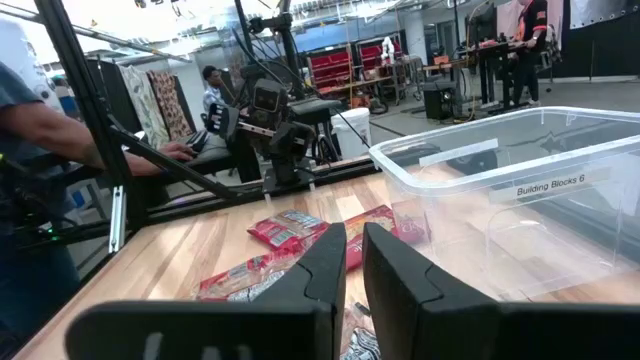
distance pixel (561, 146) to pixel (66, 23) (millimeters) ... 861
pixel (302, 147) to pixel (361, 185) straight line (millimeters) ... 176
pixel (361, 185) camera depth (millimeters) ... 731
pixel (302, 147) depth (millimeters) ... 636
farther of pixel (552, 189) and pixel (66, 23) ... pixel (66, 23)
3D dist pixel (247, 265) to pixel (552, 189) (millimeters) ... 378
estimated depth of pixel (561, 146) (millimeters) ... 402
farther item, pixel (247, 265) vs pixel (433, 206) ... pixel (247, 265)
